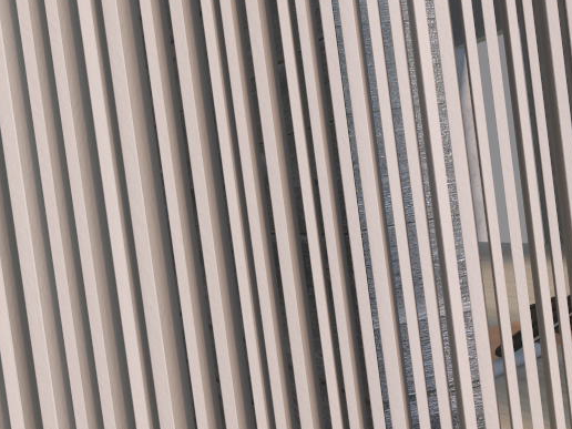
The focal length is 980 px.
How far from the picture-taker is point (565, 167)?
1.17 meters

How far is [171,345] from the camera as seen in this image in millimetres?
1046

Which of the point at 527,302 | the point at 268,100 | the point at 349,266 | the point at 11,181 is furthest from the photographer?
the point at 349,266

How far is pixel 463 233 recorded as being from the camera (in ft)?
3.72

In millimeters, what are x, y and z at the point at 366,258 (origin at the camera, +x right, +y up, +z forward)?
(135, -74, 1641)

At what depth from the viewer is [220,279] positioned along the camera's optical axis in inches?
41.2

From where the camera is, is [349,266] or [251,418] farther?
[349,266]

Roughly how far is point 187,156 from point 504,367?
72.6 inches

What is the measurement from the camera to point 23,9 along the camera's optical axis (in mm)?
990

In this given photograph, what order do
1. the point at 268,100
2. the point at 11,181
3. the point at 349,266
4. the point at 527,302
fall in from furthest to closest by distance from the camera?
the point at 349,266 > the point at 527,302 > the point at 268,100 > the point at 11,181

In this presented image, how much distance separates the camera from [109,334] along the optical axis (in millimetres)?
1024

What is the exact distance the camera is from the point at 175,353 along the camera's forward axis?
41.6 inches

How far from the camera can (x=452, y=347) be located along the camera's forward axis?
1.15m

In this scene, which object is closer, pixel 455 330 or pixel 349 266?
pixel 455 330

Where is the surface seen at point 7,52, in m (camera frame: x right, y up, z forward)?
(-0.27, 0.16, 0.99)

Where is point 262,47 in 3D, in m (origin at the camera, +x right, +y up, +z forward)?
(-0.03, 0.18, 1.06)

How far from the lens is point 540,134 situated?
45.8 inches

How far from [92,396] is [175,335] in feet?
0.35

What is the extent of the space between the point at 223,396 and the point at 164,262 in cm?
16

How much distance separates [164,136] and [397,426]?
1.36 ft

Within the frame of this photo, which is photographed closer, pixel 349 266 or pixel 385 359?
pixel 385 359

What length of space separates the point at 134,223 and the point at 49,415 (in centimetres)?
21

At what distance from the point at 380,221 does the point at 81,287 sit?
0.33 metres
